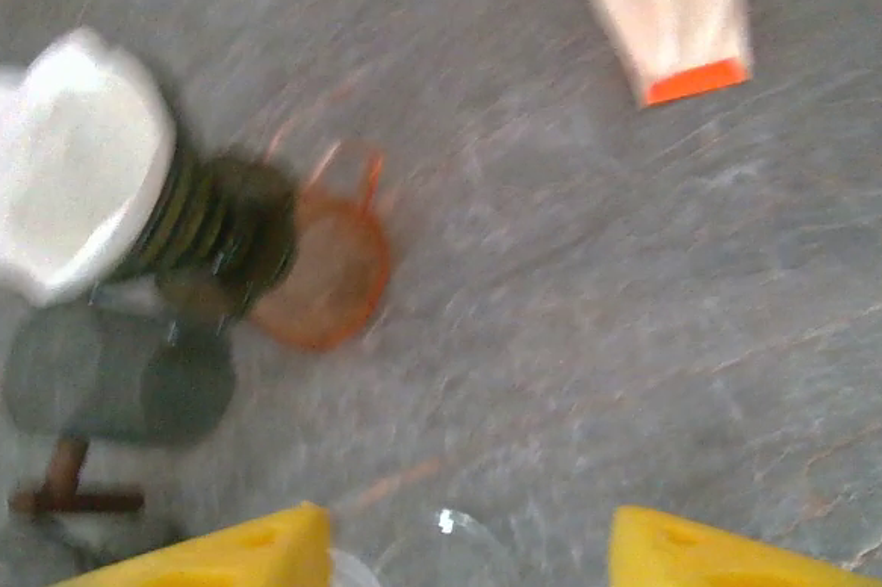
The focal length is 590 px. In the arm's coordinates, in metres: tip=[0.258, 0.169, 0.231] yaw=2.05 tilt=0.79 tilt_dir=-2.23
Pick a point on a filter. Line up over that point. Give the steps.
Filter: pixel (68, 158)
Where the gripper would land: (645, 484)
Error right in the picture ≈ -0.193 m
Error up in the picture ≈ 0.130 m
Picture right, in the arm's axes = (cos(yaw), sin(yaw)) = (cos(2.05), sin(2.05)) = (-0.461, 0.887)
Picture up, in the arm's axes = (-sin(yaw), cos(yaw)) = (-0.887, -0.461)
Move = error right * picture right + error up * picture up = -0.193 * (-0.461, 0.887) + 0.130 * (-0.887, -0.461) = (-0.026, -0.231) m
New position = tip + move = (0.258, 0.169) + (-0.026, -0.231) = (0.232, -0.062) m
Length of the move = sqrt((-0.026)^2 + (-0.231)^2) = 0.232 m
Lined up before the move (within 0.02 m)? 0.232 >= 0.02, so no
